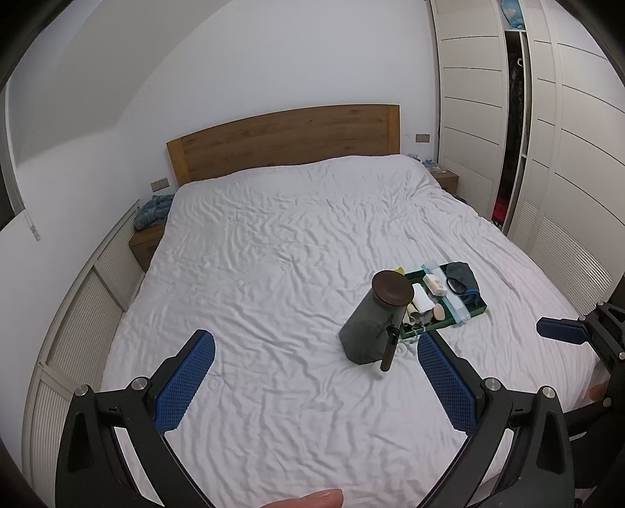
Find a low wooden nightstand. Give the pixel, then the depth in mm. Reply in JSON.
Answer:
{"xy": [147, 242], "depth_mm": 1482}

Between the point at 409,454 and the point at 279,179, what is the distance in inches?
56.31

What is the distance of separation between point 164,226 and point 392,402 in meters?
1.767

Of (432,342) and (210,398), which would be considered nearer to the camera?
(432,342)

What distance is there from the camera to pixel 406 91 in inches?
60.46

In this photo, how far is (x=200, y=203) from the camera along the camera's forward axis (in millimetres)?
1283

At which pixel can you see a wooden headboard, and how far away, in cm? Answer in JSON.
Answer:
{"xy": [285, 141], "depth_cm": 161.5}

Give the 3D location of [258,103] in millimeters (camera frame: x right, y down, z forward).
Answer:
(-407, -1186, 1442)

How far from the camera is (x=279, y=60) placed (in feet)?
4.131

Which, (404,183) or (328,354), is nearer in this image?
(328,354)

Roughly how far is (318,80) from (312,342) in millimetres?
1777

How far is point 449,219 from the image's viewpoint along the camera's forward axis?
979mm

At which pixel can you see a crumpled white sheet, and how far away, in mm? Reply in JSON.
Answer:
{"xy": [274, 250], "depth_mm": 933}

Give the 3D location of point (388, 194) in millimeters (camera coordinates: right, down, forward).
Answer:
(406, -381, 1223)

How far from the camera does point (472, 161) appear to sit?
4.986 ft

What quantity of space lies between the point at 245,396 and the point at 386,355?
34.1cm

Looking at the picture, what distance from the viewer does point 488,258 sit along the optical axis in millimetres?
743

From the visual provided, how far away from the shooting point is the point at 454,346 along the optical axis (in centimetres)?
52.7

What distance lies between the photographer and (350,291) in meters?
0.725

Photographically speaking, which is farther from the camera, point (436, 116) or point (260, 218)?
point (436, 116)
